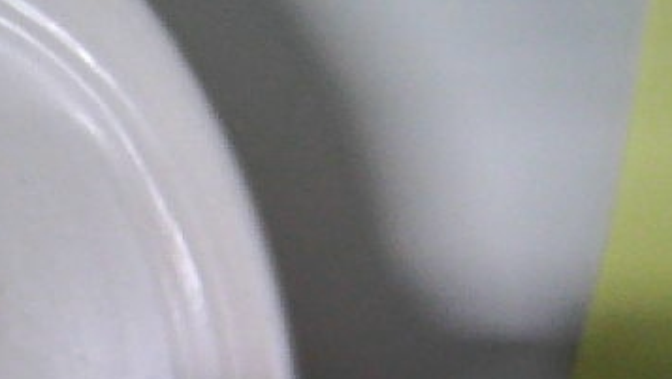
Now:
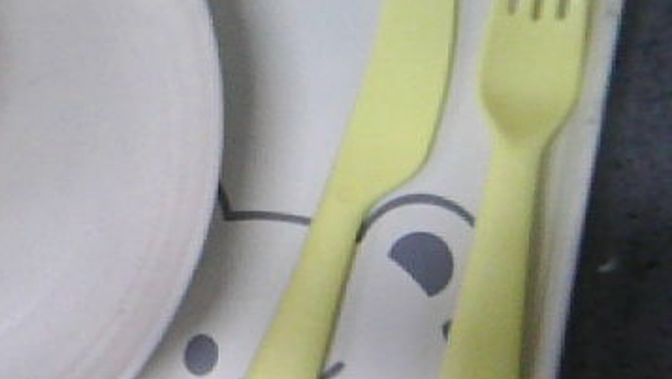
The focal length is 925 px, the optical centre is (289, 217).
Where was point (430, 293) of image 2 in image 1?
out of view
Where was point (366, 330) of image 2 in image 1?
out of view
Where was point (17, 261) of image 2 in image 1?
out of view
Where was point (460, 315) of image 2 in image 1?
out of view
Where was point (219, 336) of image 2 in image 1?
out of view
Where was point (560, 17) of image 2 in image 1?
out of view
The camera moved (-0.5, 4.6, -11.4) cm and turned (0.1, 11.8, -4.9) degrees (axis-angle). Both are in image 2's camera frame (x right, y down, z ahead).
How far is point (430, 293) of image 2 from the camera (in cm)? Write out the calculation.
Match in image 1: out of view, so can't triangulate
Depth by eye: about 23.6 cm
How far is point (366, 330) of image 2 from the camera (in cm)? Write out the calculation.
Match in image 1: out of view, so can't triangulate
Depth by eye: about 23.7 cm
